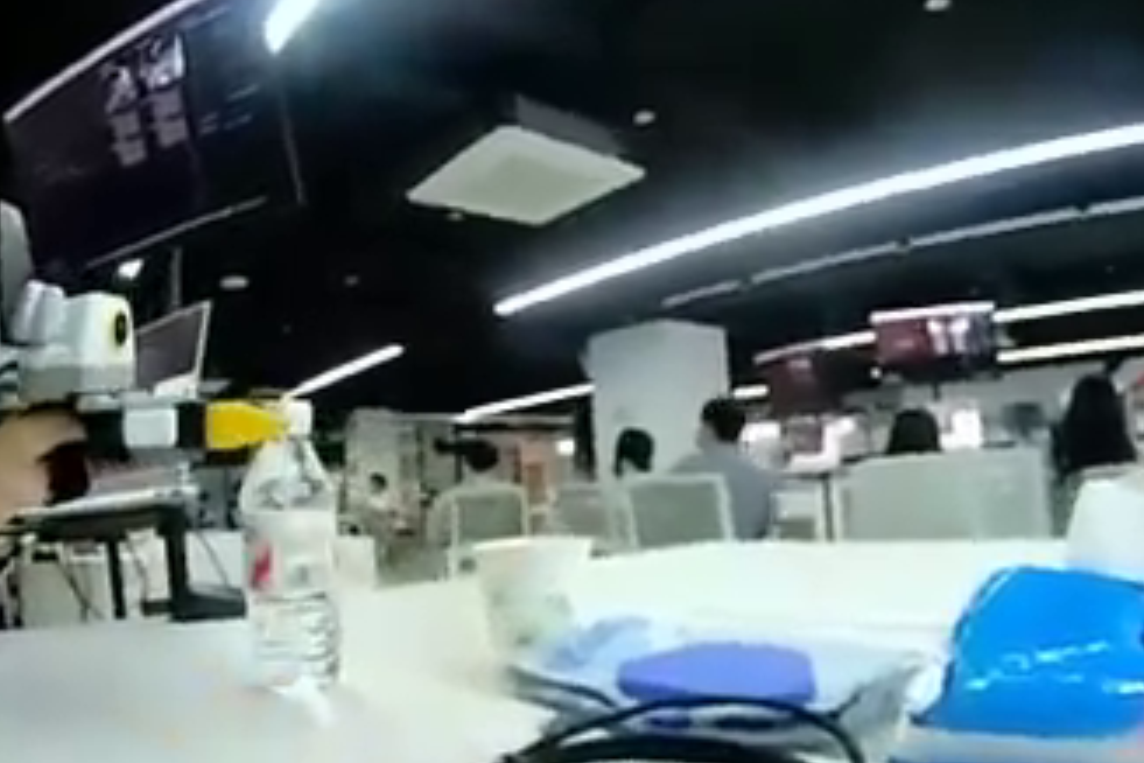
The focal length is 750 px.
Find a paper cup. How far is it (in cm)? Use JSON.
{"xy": [526, 575], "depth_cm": 43.5}
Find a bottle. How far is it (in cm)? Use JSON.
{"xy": [285, 488], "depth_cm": 41.1}
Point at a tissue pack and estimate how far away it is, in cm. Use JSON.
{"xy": [1086, 680], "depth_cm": 20.0}
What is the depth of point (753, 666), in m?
0.373
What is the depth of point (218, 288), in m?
5.160
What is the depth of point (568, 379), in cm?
560.6
